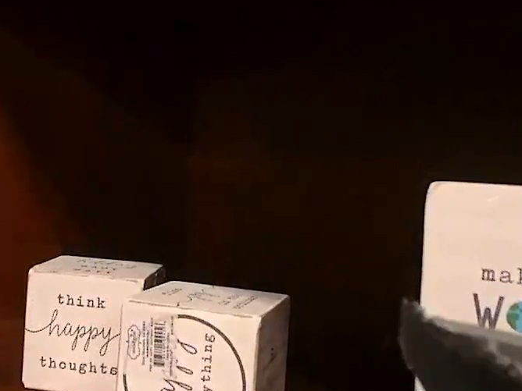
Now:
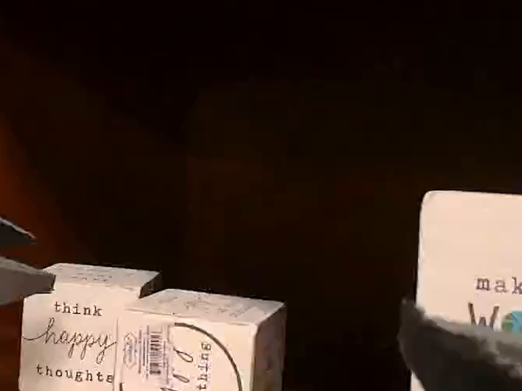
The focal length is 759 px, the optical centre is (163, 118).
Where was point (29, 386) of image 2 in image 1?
[32, 378]
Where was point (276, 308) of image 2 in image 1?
[279, 300]
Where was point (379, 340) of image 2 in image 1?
[382, 336]
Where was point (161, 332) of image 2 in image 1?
[164, 323]
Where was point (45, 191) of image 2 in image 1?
[48, 184]
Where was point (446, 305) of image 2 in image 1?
[450, 298]
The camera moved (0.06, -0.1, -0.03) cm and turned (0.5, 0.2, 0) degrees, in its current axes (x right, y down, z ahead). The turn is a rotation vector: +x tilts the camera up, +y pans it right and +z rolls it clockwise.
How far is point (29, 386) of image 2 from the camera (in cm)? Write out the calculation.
Same point in image 1: (32, 378)
Lens distortion: too large to triangulate
Depth by eye ≈ 47.7 cm
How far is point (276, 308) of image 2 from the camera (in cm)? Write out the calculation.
Same point in image 1: (279, 300)
Lens distortion: small
With the camera's turn undone = (279, 300) rotated by (-0.5, -0.2, 0) degrees = (277, 307)
Disparity in x = 277 - 276 = 1 px, too small to triangulate
Depth by eye ≈ 43.0 cm
